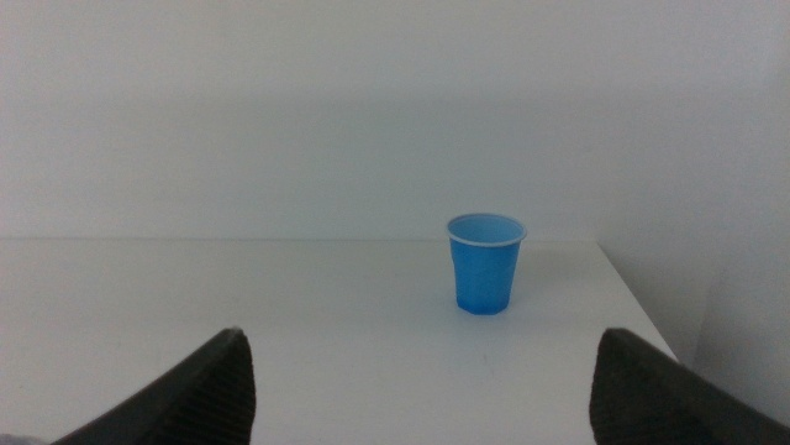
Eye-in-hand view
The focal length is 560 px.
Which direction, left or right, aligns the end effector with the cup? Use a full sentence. Compared with the jaws, the cup is off to the right.
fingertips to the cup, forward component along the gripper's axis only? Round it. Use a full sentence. For the fingertips to be even with the cup, the arm must advance 33 centimetres.
